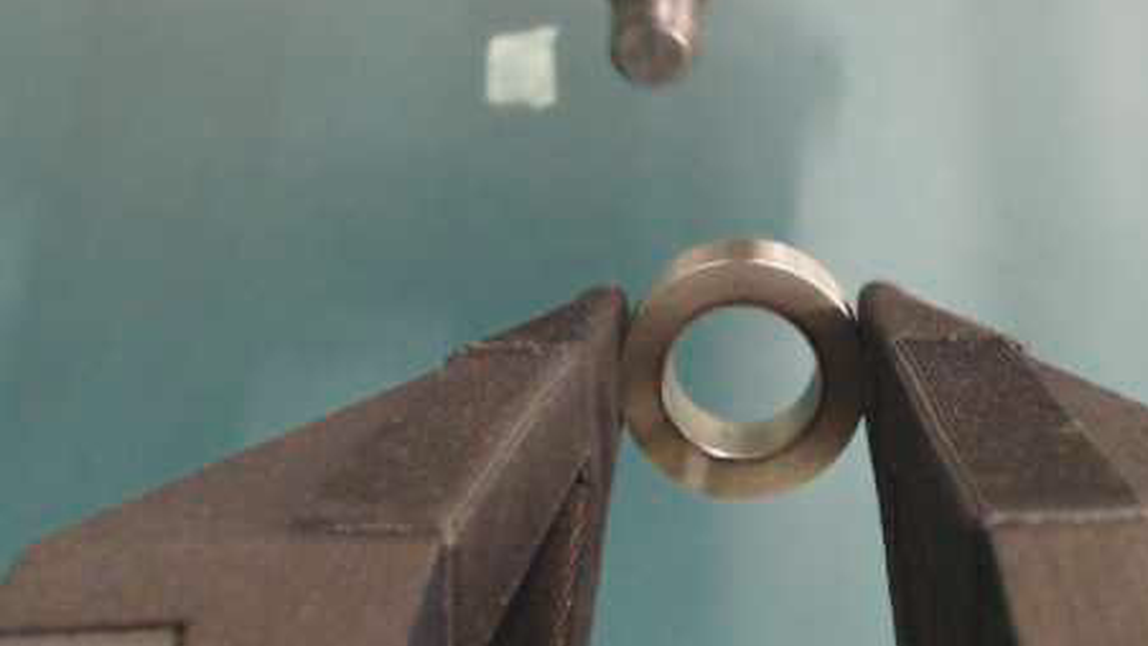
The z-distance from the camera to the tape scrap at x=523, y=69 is 28 cm.
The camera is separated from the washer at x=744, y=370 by 26 cm.
